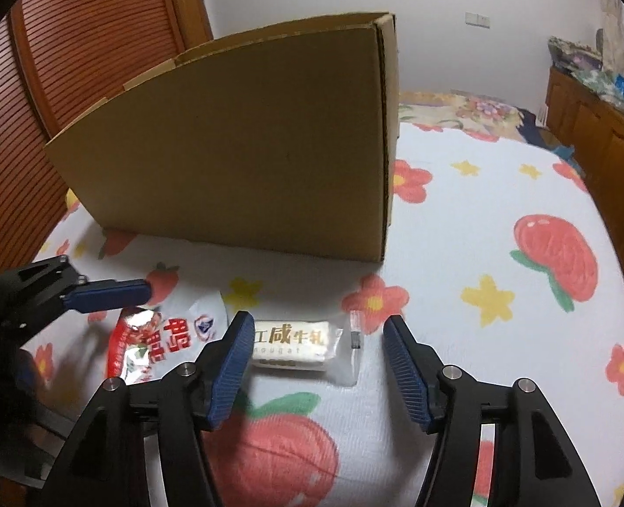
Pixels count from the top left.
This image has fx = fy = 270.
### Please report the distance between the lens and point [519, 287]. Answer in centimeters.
12.2 cm

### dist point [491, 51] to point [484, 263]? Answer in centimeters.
198.1 cm

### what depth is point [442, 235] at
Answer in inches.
6.1 in

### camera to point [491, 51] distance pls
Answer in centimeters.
110.4 cm

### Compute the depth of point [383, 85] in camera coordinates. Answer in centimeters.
7.2 cm

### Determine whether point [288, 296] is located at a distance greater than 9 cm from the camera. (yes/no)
yes

